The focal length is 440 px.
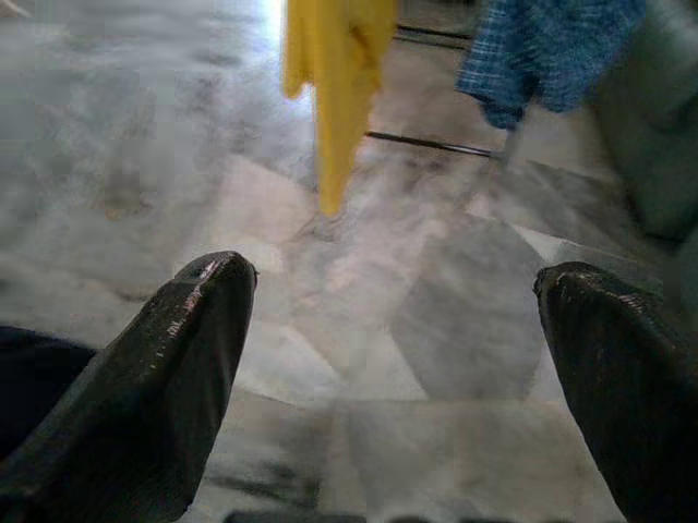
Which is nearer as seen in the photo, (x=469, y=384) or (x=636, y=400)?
(x=636, y=400)

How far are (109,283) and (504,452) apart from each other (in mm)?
833

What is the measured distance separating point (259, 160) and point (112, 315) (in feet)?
1.76

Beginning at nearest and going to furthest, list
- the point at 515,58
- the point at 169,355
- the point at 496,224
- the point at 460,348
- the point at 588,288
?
the point at 169,355 → the point at 588,288 → the point at 515,58 → the point at 460,348 → the point at 496,224

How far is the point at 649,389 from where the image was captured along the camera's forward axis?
66 millimetres

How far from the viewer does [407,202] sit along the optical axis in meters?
1.12

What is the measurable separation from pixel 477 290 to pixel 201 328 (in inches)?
37.05

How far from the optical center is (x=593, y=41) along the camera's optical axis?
2.083 feet

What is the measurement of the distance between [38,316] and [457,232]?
2.986 feet

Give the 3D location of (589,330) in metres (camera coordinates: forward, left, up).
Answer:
(0.081, -0.044, -0.013)

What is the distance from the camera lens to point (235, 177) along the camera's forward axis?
1128 mm

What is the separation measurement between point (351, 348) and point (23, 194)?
0.85 metres

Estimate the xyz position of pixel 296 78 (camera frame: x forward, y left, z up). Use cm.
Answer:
(63.0, 7.9, 25.7)

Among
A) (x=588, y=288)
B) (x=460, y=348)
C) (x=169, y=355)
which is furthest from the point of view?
(x=460, y=348)

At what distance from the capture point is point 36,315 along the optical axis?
856mm

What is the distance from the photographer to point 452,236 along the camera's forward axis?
1052mm

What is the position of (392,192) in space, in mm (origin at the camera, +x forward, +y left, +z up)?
(1137, -105, 169)

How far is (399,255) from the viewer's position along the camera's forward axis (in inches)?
39.50

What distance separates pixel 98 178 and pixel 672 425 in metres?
1.24

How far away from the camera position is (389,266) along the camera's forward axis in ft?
3.23

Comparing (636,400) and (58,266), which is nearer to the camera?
(636,400)

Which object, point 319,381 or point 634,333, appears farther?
point 319,381

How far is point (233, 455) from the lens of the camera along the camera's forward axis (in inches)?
28.45
